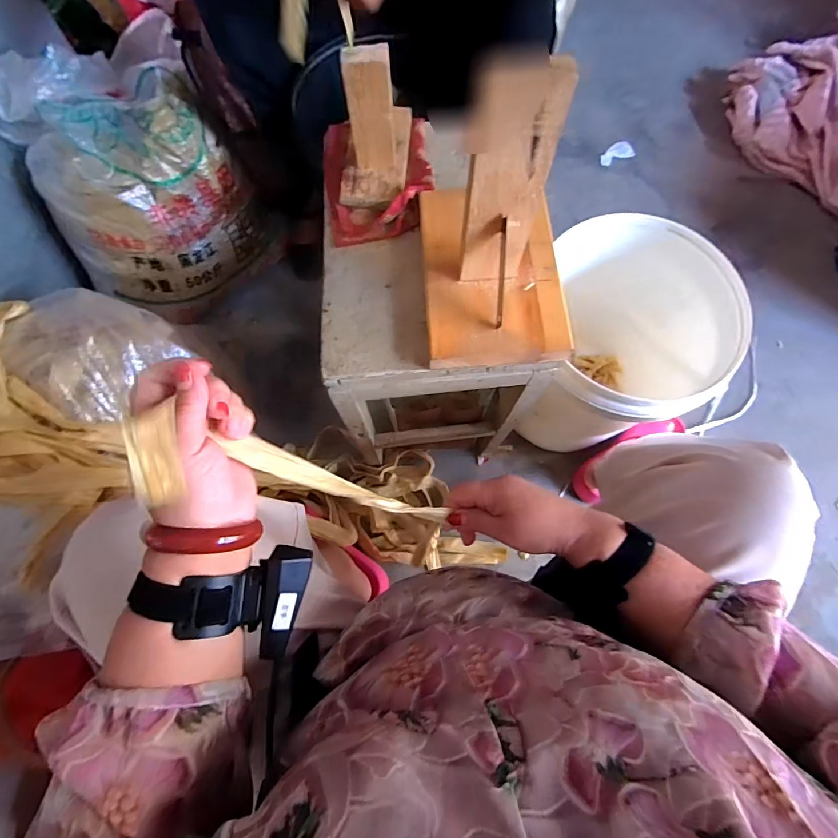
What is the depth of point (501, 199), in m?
0.292
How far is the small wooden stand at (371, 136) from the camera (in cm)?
44.9
